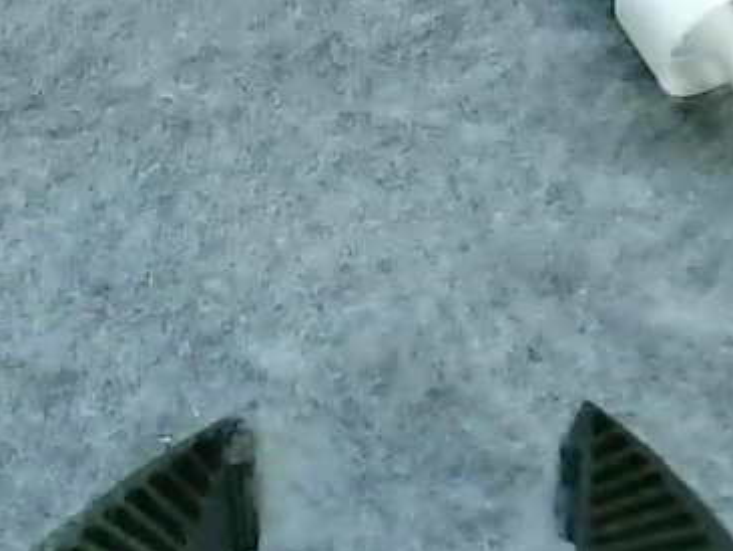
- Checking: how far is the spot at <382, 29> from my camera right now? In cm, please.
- 18.4 cm
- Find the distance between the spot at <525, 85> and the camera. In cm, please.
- 17.2 cm
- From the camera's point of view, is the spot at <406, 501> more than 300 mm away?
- nope
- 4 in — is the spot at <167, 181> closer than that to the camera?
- nope
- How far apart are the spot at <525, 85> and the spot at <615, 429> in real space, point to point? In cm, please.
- 7.3 cm
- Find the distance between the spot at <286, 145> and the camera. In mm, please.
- 181 mm
